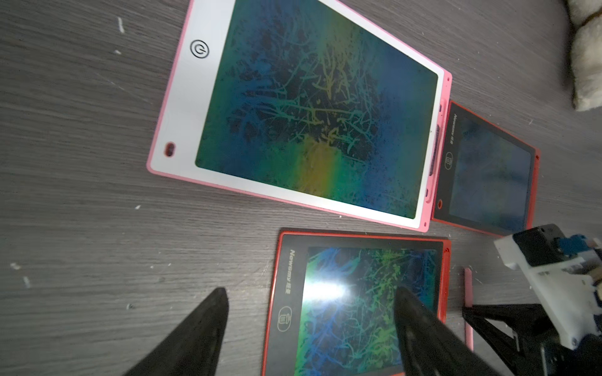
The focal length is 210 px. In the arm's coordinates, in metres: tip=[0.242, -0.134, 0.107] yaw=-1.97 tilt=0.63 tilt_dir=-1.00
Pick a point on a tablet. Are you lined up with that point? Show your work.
Tablet: pixel (304, 108)
Where the gripper would land if lowered straight down: (262, 249)
Offset right in the picture ≈ 0.035 m
Offset up in the picture ≈ 0.117 m
Picture right, in the arm's axes = (cos(yaw), sin(yaw)) = (cos(-1.97), sin(-1.97)) = (-0.389, -0.921)
Picture up, in the arm's axes = (-sin(yaw), cos(yaw)) = (0.921, -0.389)
Move = offset right × picture right + offset up × picture up = 0.035 × (-0.389, -0.921) + 0.117 × (0.921, -0.389) = (0.094, -0.078) m
Goal = tip + move = (0.242, -0.134) + (0.094, -0.078) = (0.336, -0.212) m
Distance to move = √(0.094² + (-0.078)²) = 0.122 m
Lined up (within 0.02 m)? 0.122 ≥ 0.02, so no
